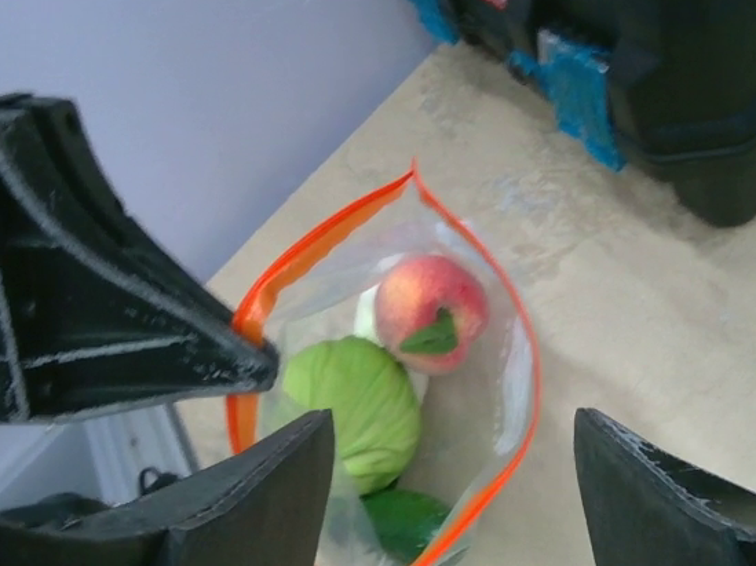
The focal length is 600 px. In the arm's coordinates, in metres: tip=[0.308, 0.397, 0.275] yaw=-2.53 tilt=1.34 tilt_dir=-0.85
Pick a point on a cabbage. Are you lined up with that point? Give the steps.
Cabbage: pixel (344, 376)
Spot straight below the gripper: (646, 554)
Error right in the image ≈ -0.132 m
Error up in the image ≈ 0.089 m
Image right, in the arm's axes = (cos(yaw), sin(yaw)) = (cos(-2.53), sin(-2.53)) = (-0.819, -0.574)
Image up, in the arm's axes = (-sin(yaw), cos(yaw)) = (0.574, -0.819)
Move = error right × image right + error up × image up = -0.132 × (-0.819, -0.574) + 0.089 × (0.574, -0.819) = (0.159, 0.003) m
Target = tip + move = (0.308, 0.397) + (0.159, 0.003) = (0.467, 0.400) m
Length of the move = √(0.159² + 0.003²) = 0.159 m
Lined up (within 0.02 m)? 0.159 ≥ 0.02, so no
